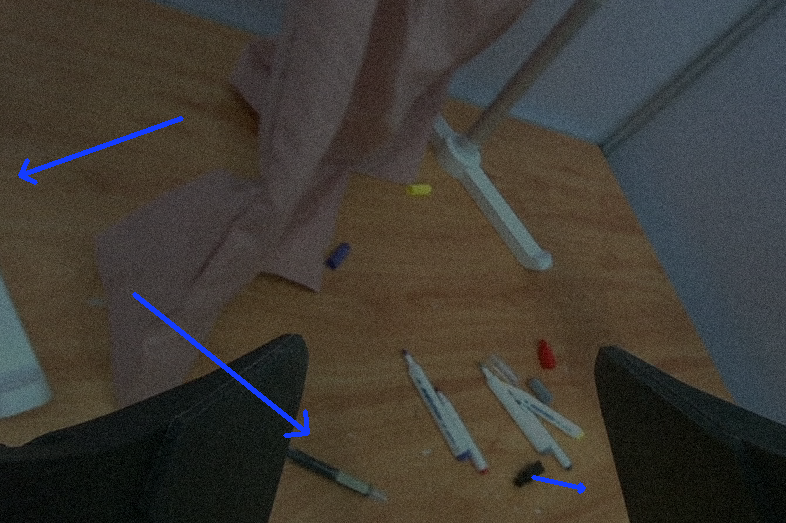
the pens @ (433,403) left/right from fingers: 1.6 cm left
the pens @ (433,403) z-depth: 45.1 cm
